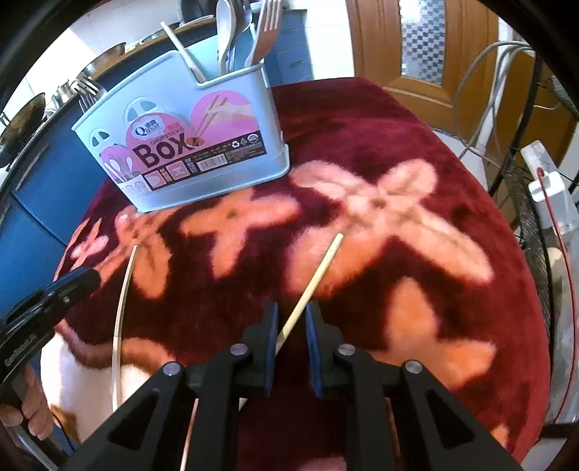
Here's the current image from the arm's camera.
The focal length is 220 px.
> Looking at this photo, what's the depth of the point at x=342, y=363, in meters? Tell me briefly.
The camera sees the point at x=342, y=363 at a depth of 0.073 meters.
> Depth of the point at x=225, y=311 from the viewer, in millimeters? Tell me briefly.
The distance from the camera to the point at x=225, y=311 is 132 millimeters.
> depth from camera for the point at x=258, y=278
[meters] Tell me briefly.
The point at x=258, y=278 sits 0.140 meters from the camera.
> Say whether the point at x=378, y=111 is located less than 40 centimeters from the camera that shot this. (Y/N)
Y
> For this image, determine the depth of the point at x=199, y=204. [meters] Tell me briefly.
Measured from the camera, the point at x=199, y=204 is 0.194 meters away.
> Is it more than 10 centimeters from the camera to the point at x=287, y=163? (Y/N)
Y
